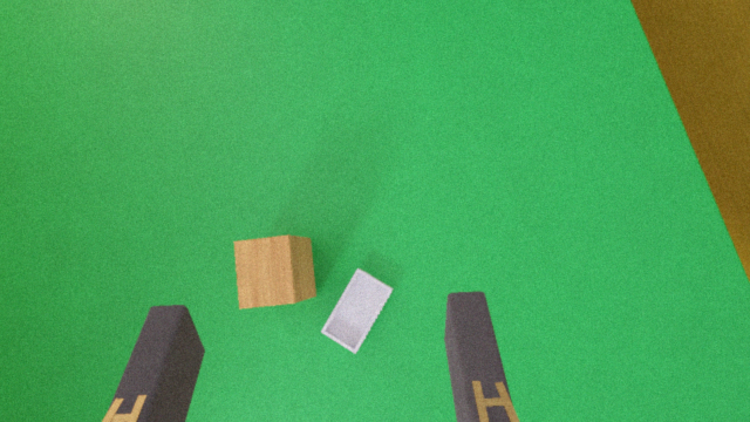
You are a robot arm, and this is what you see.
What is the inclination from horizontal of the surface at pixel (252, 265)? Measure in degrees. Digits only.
0

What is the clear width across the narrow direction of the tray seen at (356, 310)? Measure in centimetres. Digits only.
3.2

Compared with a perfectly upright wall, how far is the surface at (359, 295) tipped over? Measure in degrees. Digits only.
90

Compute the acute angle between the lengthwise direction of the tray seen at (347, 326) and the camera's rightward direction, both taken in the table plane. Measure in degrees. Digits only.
60

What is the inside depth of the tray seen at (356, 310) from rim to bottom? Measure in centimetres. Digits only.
0.9

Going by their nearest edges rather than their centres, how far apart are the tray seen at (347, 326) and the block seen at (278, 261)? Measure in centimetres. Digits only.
2.3

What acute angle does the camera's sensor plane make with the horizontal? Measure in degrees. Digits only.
9

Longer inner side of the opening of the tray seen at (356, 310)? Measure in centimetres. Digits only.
6.2

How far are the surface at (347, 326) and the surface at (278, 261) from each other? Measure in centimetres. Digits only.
10.3

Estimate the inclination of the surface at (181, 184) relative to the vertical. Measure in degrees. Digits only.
90

